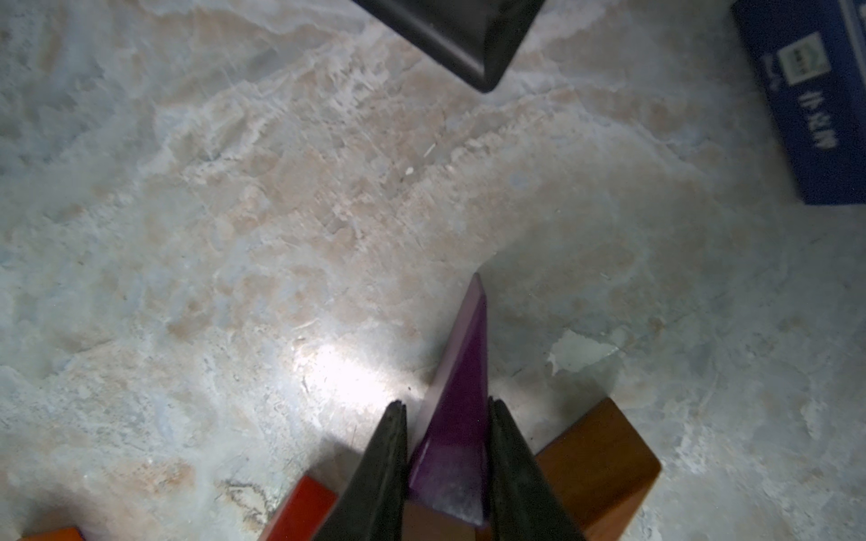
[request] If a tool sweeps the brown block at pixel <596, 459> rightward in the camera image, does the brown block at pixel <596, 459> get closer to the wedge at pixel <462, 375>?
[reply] No.
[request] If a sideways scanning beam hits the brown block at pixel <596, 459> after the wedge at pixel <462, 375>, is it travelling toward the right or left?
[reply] Right.
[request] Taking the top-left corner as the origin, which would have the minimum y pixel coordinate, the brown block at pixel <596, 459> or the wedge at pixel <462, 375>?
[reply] The wedge.
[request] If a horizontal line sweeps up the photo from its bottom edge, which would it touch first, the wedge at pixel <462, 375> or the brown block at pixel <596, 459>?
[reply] The brown block.
